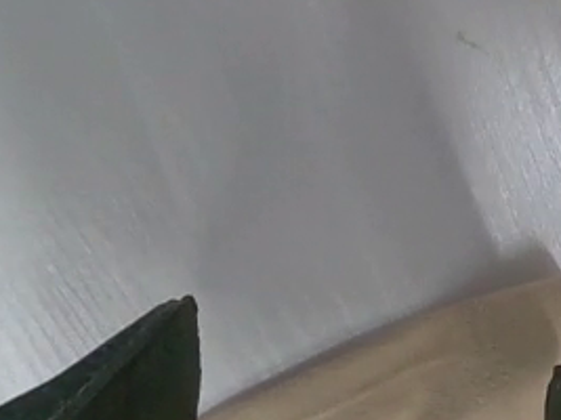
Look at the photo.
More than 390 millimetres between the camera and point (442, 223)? nope
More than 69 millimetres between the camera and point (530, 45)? yep
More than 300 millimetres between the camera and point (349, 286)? nope
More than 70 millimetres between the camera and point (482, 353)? yep
